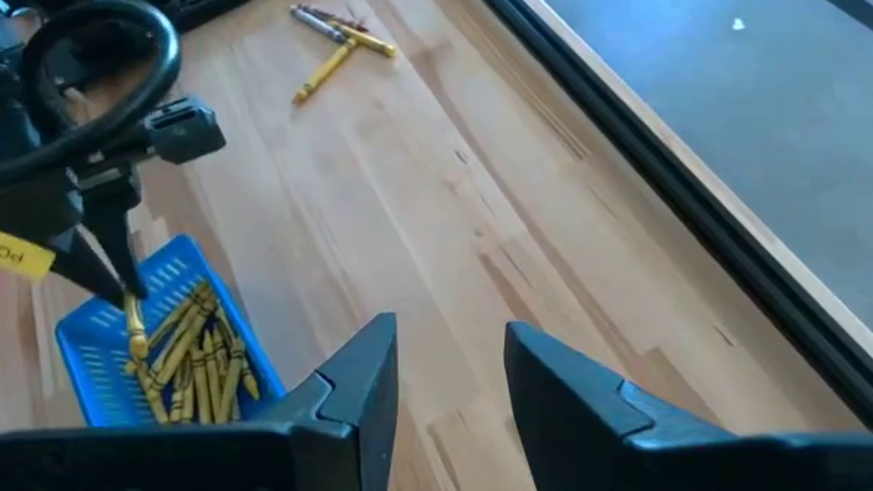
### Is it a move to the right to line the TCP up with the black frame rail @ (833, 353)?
Yes

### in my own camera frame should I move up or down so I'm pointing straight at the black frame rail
Looks like down.

